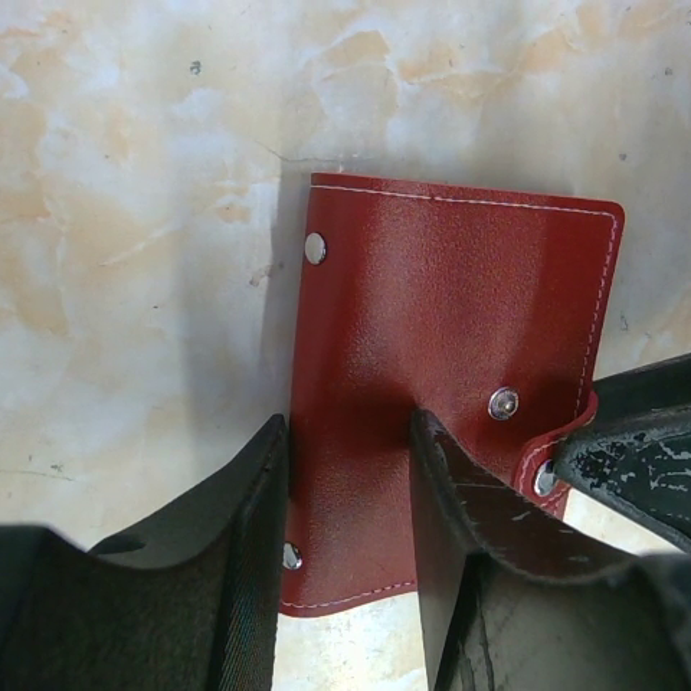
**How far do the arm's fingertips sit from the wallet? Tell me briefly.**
Looks like 3.6 centimeters.

